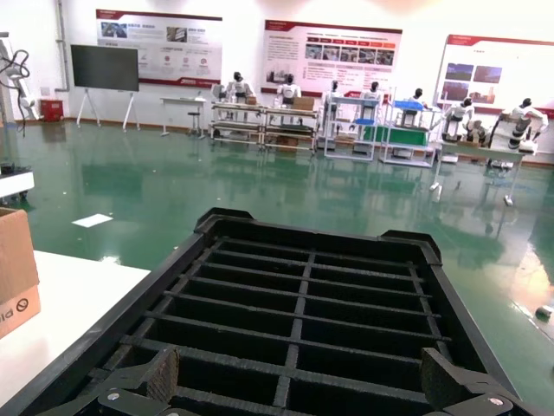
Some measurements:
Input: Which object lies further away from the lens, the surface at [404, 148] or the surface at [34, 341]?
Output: The surface at [404, 148].
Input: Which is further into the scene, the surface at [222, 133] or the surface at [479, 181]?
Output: The surface at [222, 133].
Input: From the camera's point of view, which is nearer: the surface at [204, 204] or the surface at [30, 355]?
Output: The surface at [30, 355].
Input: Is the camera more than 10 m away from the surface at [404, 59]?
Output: Nope.
